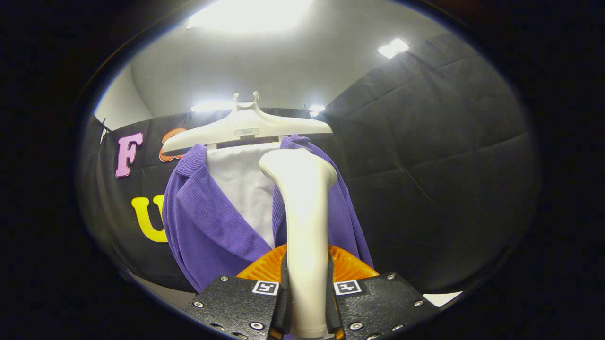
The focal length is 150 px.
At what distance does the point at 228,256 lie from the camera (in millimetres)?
194

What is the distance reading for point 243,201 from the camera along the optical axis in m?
0.246

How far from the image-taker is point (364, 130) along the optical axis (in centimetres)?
74.7

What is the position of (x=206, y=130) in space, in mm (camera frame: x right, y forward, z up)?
(-221, 274, 114)

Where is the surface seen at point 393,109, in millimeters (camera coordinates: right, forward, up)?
(402, 583, 357)

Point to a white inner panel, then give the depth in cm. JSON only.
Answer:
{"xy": [243, 189], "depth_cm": 25.4}

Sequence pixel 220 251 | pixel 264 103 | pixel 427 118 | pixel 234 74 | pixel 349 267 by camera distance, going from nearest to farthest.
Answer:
1. pixel 349 267
2. pixel 220 251
3. pixel 427 118
4. pixel 234 74
5. pixel 264 103

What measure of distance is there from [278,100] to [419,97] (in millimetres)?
2655

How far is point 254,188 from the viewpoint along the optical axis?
0.260 metres

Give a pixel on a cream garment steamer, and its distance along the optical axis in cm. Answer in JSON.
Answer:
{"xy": [305, 212], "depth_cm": 11.3}

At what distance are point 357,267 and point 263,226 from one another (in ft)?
0.617

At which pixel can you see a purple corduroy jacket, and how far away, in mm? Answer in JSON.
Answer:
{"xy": [208, 226], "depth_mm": 182}

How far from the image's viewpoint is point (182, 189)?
189mm

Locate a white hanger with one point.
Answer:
(246, 127)

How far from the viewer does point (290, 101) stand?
103.92 inches

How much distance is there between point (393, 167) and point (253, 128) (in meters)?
0.590

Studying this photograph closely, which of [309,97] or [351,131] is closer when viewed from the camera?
[351,131]

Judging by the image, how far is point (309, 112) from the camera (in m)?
1.139

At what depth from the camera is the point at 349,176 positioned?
837mm

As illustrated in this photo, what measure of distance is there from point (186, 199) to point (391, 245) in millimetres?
797

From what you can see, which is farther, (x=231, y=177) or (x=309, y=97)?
(x=309, y=97)
